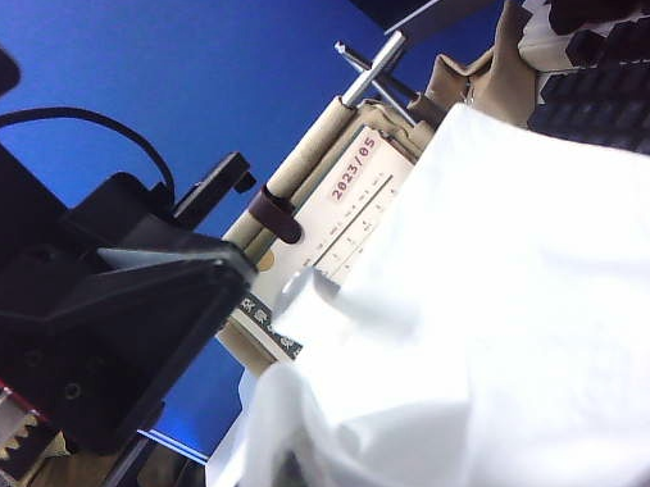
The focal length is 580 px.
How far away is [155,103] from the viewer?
0.53 metres

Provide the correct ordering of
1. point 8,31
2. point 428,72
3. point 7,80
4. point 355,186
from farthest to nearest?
point 428,72
point 8,31
point 355,186
point 7,80

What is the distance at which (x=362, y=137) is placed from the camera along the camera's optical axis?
1.010ft

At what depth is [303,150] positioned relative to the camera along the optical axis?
327 mm

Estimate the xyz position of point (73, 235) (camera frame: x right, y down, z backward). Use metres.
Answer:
(-0.081, -0.003, -0.190)

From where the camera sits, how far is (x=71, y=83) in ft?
1.68

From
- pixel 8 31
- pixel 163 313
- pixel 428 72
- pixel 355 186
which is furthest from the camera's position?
pixel 428 72

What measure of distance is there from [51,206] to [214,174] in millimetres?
63

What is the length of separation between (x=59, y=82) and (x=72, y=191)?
3.78 inches

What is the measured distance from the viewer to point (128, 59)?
1.685 ft

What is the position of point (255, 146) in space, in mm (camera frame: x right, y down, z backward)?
(-65, -92, -549)

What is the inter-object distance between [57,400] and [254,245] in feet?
0.65

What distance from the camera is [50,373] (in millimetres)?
170

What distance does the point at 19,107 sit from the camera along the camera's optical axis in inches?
20.03

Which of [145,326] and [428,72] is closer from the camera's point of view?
[145,326]

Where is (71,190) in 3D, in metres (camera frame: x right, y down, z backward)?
(-0.231, -0.049, -0.533)

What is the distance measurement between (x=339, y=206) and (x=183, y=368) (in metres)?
0.18

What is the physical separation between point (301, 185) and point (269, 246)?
0.145 feet

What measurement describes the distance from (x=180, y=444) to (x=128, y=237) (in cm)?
48.3

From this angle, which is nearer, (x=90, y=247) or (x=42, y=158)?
(x=90, y=247)

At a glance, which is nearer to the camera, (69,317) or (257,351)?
(69,317)

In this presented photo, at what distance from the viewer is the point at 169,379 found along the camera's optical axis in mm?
164

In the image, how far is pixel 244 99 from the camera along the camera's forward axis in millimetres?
537
